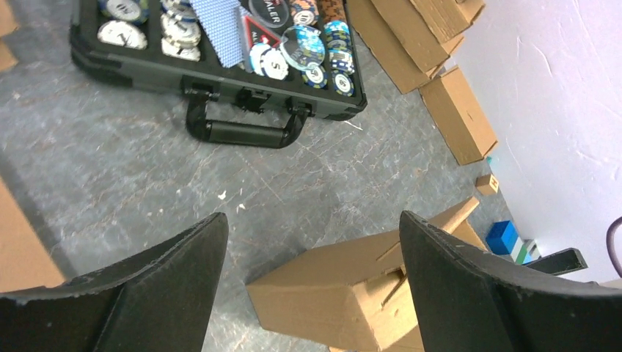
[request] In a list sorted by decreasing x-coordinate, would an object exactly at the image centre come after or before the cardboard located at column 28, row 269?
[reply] Before
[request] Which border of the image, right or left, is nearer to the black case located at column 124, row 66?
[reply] Left
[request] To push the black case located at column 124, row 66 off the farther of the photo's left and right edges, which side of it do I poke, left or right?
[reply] Left
